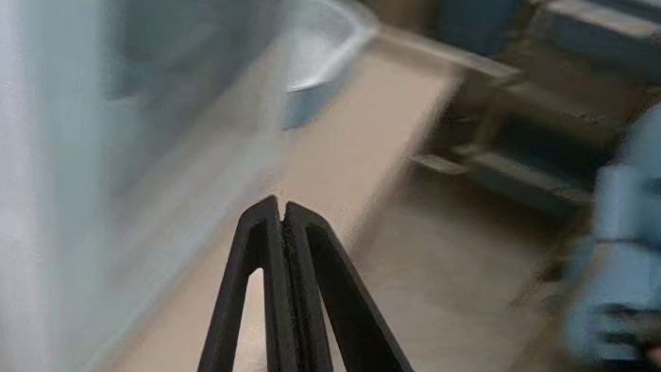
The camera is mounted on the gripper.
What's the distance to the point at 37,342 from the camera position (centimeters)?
33cm.
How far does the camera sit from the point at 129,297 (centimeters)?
The point at 129,297 sits about 44cm away.
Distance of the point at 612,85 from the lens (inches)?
Its depth is about 82in.
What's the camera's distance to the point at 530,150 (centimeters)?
I'd estimate 220cm.
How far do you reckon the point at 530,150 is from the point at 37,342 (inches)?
The distance is about 81in.
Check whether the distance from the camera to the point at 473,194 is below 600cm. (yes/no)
yes
